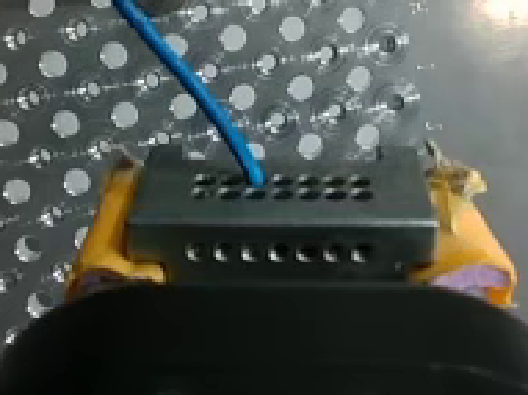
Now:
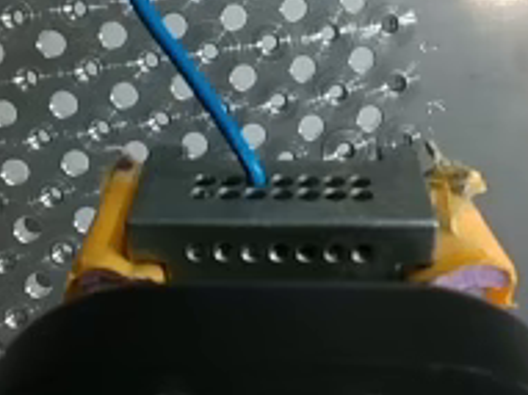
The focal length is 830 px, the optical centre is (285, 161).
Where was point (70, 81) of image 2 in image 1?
[72, 100]
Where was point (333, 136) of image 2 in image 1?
[331, 155]
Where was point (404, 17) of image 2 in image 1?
[401, 38]
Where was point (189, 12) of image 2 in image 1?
[189, 33]
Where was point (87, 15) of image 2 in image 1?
[88, 35]
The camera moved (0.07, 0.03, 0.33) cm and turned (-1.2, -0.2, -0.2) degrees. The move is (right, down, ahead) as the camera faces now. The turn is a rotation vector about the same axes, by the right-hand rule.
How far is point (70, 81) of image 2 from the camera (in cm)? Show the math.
Same point in image 1: (72, 100)
Lens distortion: small
Without the rotation = (72, 100) rotated by (1.2, 0.2, 0.2) degrees = (75, 82)
Parallax in x = 75 - 70 = 5 px, too small to triangulate
Depth ≈ 30.1 cm
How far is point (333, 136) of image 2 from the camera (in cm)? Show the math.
Same point in image 1: (331, 155)
Lens distortion: small
Without the rotation = (331, 155) rotated by (1.2, 0.2, 0.2) degrees = (334, 138)
Parallax in y = 138 - 136 = 2 px, too small to triangulate
Depth ≈ 30.9 cm
